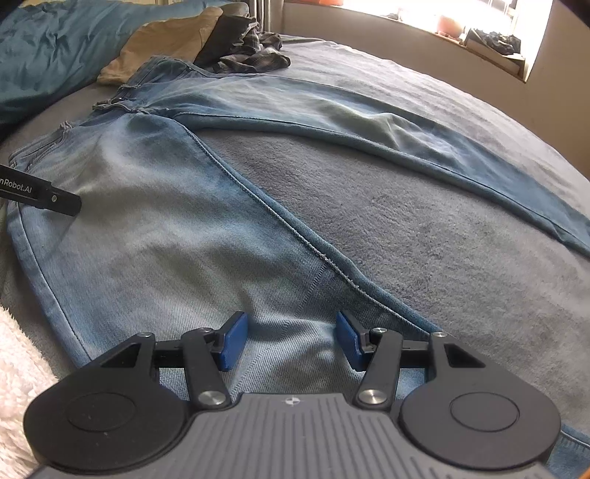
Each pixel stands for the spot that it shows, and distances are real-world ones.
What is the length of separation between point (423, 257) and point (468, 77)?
1.412m

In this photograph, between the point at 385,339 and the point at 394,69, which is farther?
the point at 394,69

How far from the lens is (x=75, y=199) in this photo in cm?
16.4

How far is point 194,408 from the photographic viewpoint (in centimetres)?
5.3

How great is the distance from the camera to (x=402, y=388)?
11.3 cm

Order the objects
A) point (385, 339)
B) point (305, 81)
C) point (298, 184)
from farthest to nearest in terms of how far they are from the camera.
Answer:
point (305, 81) → point (298, 184) → point (385, 339)

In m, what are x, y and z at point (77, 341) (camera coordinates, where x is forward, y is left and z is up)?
(0.121, 0.131, -0.057)

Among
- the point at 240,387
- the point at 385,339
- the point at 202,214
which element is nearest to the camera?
the point at 385,339

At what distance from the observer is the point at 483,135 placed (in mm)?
378

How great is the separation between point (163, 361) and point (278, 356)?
6.9cm

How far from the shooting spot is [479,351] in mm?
144

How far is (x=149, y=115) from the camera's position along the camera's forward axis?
0.247m

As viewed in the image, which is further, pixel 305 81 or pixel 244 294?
pixel 305 81

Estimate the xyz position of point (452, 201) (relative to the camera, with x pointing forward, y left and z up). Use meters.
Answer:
(0.236, -0.158, 0.046)

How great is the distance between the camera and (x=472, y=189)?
9.89 inches

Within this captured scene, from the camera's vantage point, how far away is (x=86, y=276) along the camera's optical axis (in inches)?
5.89

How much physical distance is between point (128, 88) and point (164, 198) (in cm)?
31.5

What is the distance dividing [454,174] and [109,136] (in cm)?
37.4

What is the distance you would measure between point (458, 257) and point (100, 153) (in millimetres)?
334

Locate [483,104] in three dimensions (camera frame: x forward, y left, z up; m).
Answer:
(0.555, -0.539, 0.408)

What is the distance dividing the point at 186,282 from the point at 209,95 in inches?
10.19

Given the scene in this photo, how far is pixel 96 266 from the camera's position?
6.11 inches

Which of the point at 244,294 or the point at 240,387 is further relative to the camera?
the point at 244,294
